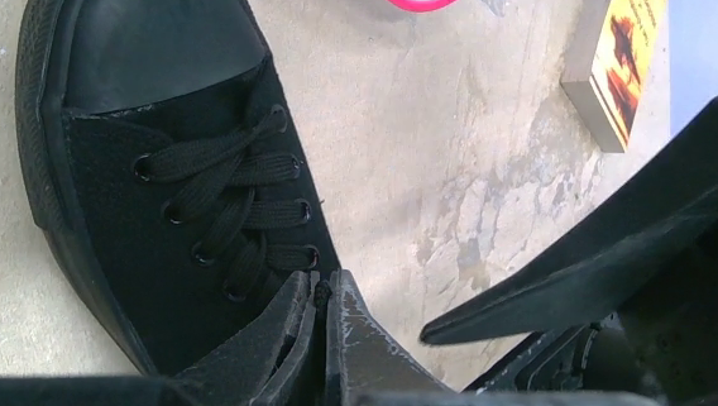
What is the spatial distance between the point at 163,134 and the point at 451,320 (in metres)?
0.110

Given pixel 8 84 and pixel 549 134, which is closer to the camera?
pixel 8 84

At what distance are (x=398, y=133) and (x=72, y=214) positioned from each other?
0.583ft

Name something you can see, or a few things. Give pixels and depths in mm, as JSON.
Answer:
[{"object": "shoe", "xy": [163, 148], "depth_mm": 159}]

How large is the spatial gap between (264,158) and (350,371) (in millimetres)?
108

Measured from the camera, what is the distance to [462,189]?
33.9 cm

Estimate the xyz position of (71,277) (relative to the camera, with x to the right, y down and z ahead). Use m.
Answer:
(-0.092, 0.024, 0.172)

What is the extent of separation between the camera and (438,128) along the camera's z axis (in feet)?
1.044

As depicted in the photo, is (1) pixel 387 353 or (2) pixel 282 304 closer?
(1) pixel 387 353

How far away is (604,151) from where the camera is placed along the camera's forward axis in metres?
0.481

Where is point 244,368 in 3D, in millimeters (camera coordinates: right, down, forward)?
(-17, 24, 80)

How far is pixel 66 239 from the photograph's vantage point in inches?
6.39

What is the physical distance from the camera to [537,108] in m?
0.398

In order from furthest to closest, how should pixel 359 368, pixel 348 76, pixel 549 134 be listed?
pixel 549 134 → pixel 348 76 → pixel 359 368

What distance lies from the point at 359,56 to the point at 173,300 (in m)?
0.154

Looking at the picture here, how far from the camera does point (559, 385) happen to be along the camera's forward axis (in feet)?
1.367

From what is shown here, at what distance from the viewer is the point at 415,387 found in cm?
7.4

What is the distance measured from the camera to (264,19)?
0.751ft
